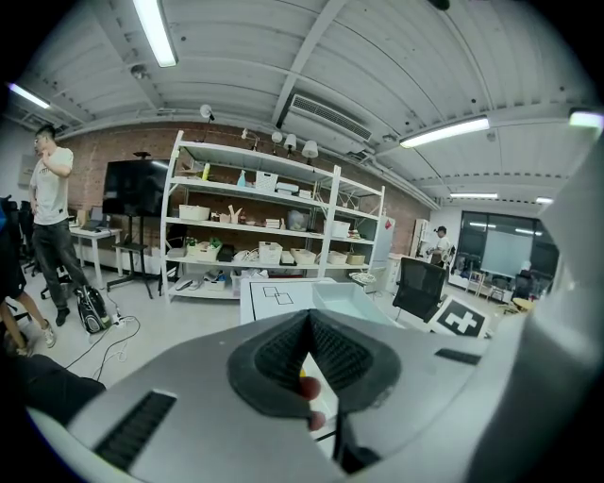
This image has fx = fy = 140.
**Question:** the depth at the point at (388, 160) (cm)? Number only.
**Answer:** 268

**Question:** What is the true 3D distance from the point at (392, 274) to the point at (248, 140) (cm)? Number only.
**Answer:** 362

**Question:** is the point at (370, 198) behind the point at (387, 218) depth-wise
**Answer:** Yep

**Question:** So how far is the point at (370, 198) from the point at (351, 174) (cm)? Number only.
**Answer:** 68

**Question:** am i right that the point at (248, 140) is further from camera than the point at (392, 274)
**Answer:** Nope

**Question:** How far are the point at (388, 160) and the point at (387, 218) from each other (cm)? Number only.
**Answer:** 149

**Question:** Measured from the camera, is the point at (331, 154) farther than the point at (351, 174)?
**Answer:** Nope

